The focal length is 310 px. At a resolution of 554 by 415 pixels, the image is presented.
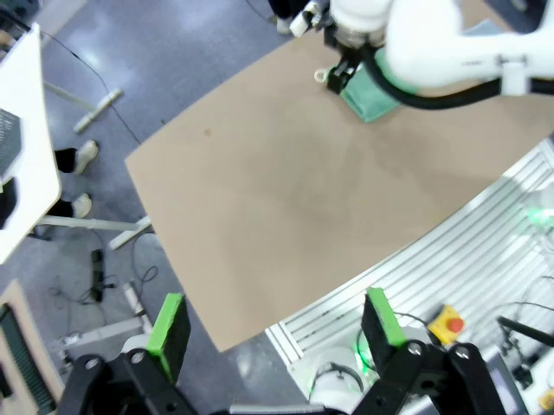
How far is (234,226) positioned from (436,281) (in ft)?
1.808

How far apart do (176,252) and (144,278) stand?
1.187 meters

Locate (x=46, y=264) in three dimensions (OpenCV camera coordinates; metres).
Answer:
(-1.816, 0.410, 1.988)

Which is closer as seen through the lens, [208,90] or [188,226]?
[188,226]

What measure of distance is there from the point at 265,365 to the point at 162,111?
1656 mm

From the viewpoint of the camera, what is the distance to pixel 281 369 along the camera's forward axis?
1562mm

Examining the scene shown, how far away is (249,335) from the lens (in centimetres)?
70.7

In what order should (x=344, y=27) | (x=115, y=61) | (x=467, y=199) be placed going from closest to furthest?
(x=344, y=27), (x=467, y=199), (x=115, y=61)

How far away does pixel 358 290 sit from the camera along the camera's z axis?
795mm

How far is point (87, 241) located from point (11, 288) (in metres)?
1.004

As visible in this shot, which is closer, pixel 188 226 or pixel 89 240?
pixel 188 226

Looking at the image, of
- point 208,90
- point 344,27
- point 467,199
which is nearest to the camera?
point 344,27

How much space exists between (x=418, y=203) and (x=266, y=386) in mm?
1396

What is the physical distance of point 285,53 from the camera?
0.763 m

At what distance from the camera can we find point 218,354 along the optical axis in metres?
1.639

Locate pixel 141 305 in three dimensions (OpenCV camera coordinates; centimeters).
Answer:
(-82.7, 56.8, 175.0)

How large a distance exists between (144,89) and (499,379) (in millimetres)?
2398

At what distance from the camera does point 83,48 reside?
216.1 cm

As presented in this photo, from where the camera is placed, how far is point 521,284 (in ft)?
2.268

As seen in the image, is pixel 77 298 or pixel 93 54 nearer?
pixel 77 298

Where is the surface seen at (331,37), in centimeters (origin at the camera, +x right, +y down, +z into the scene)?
(9.1, -29.3, 46.3)

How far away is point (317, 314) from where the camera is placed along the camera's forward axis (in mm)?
813

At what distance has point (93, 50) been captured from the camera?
211.7 centimetres
